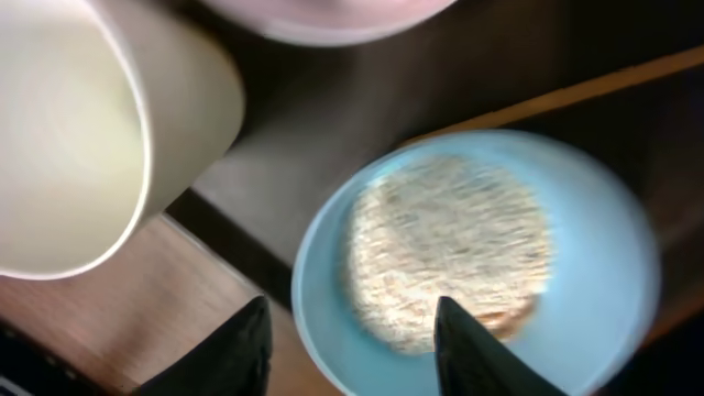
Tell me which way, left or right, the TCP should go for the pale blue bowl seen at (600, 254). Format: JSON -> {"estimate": "right"}
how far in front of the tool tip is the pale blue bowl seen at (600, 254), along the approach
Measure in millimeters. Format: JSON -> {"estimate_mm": 52}
